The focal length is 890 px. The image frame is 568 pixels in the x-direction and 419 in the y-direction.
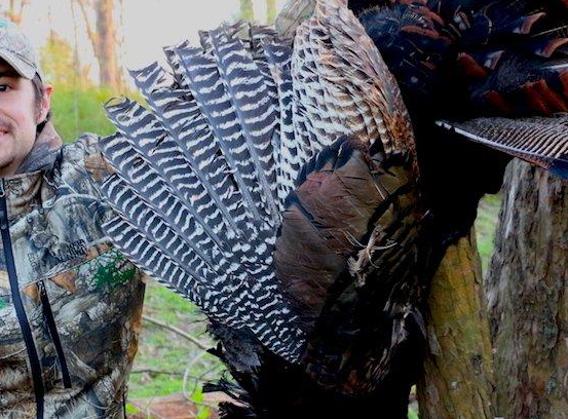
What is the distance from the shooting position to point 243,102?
2.83m

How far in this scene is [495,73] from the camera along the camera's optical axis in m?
2.50

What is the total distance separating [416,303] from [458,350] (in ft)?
0.65

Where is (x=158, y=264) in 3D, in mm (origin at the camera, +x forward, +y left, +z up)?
(2938, 415, -182)

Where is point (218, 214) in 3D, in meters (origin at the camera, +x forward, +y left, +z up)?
(2.86, 0.21, -0.02)

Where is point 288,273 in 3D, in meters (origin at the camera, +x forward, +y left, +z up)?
(2.69, -0.01, -0.19)

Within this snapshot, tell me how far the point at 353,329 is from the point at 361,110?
69cm

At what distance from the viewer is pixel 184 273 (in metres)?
2.94

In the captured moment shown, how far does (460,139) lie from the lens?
2.70m

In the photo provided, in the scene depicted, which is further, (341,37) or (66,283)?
(66,283)

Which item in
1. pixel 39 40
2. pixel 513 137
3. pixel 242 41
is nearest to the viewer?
pixel 513 137

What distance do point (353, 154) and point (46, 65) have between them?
1454 centimetres

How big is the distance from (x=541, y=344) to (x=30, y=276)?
5.55ft

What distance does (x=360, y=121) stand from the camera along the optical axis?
251 cm

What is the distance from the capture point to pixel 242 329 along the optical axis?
9.79 feet

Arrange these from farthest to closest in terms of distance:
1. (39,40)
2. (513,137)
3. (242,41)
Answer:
(39,40), (242,41), (513,137)

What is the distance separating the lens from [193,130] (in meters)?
2.89

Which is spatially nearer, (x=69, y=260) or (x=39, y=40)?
(x=69, y=260)

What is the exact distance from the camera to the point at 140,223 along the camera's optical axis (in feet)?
9.69

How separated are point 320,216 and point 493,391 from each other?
2.76 feet

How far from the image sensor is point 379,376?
9.57ft

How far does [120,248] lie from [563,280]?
1416 millimetres

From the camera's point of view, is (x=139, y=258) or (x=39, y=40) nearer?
(x=139, y=258)
